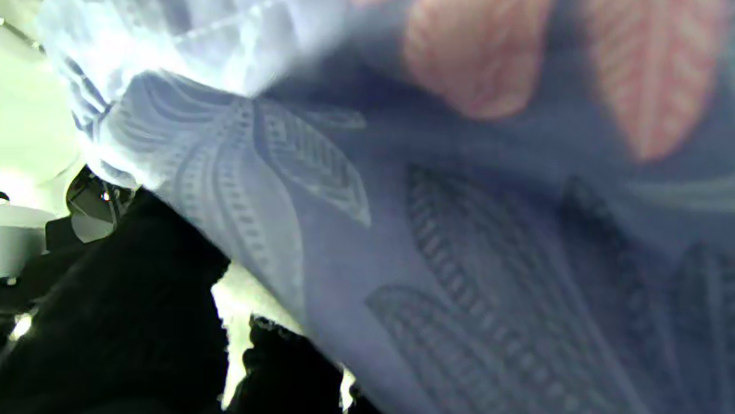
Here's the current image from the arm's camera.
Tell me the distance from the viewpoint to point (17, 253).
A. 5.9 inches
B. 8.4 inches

B. 8.4 inches

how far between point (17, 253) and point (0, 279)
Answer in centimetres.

1.1 centimetres.

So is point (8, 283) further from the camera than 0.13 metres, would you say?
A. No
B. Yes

B. Yes

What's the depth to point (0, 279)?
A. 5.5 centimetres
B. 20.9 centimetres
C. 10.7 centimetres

B. 20.9 centimetres

